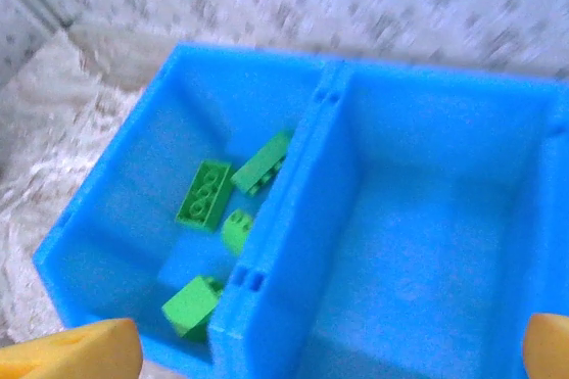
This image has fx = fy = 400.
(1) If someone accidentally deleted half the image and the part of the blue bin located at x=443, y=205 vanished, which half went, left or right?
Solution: Right.
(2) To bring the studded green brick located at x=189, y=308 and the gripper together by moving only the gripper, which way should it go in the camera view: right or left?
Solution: Left.
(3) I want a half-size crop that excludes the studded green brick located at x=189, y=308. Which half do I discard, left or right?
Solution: Left.
